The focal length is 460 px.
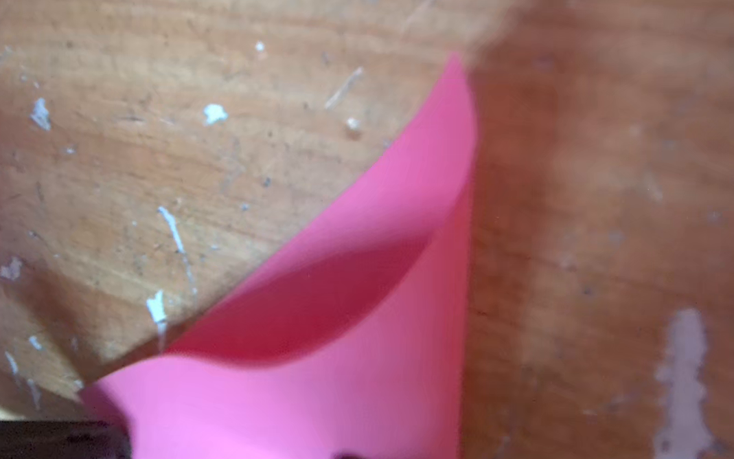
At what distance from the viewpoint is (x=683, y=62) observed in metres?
0.06

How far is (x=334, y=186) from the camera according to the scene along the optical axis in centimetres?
8.4

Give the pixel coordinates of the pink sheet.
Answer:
(268, 444)

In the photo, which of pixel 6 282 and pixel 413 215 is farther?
pixel 6 282

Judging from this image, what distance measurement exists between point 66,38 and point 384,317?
8.9 cm

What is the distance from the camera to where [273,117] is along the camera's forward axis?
8.5cm

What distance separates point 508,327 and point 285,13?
0.207ft

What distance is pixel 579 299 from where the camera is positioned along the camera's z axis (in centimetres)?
7.4

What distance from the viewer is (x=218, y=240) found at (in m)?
0.10

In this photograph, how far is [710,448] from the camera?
0.07 metres

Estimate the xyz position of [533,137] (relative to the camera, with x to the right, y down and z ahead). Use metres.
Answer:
(0.025, -0.013, 0.071)

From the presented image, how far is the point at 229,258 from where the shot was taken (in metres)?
0.10

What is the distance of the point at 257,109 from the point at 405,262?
3.8cm

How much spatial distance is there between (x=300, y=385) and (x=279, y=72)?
0.06m

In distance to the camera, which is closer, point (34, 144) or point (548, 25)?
point (548, 25)

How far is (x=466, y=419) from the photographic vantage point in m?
0.08

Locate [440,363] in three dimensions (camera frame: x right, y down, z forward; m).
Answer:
(0.013, 0.022, 0.082)
